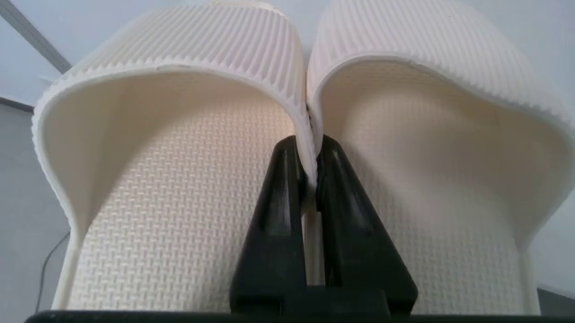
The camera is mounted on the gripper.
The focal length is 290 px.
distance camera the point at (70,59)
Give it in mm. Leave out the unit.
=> 467
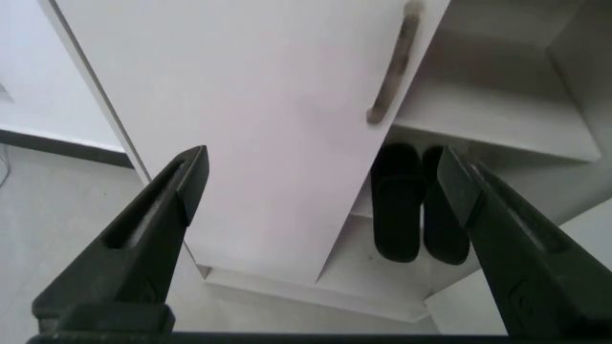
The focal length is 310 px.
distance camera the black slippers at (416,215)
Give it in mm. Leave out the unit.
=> 431
